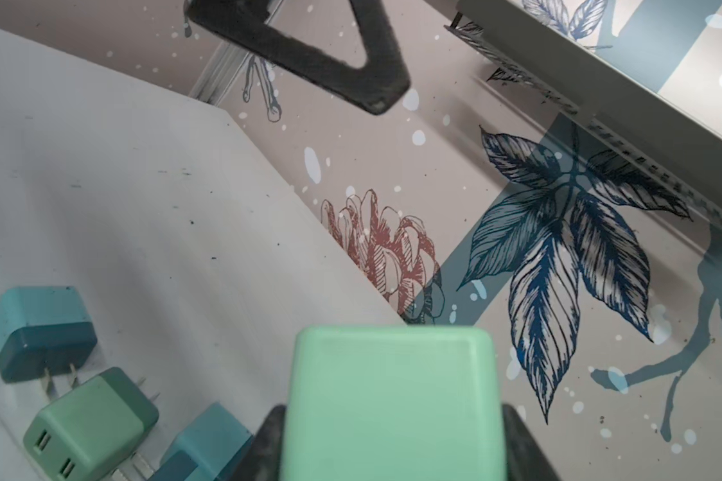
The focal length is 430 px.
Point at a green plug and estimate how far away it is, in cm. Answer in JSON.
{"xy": [88, 430], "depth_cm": 22.0}
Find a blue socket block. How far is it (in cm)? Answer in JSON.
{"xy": [42, 328], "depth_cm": 24.3}
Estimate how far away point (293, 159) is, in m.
0.778
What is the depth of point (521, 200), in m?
0.617
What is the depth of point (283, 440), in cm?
8.2
